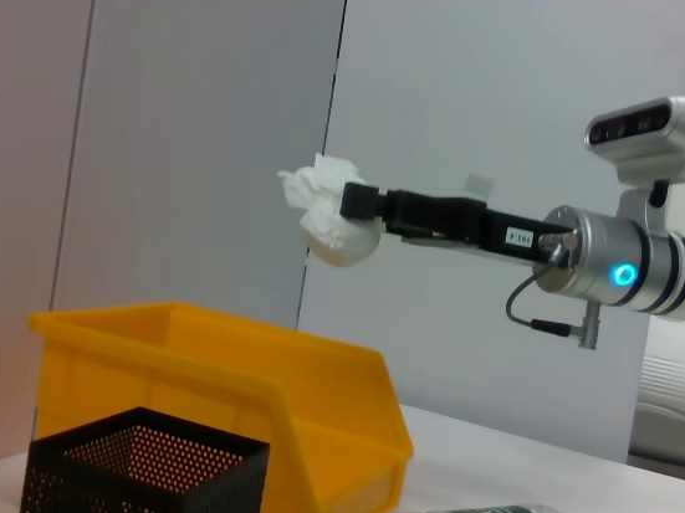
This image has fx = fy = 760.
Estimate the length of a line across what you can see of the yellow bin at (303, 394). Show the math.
Real span ≈ 23.8 cm
Edge pixels: (42, 367), (407, 460)
Apparent span = √((407 − 42)² + (460 − 367)²) = 377 px
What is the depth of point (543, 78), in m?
0.851
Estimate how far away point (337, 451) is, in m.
0.519
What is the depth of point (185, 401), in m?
0.427
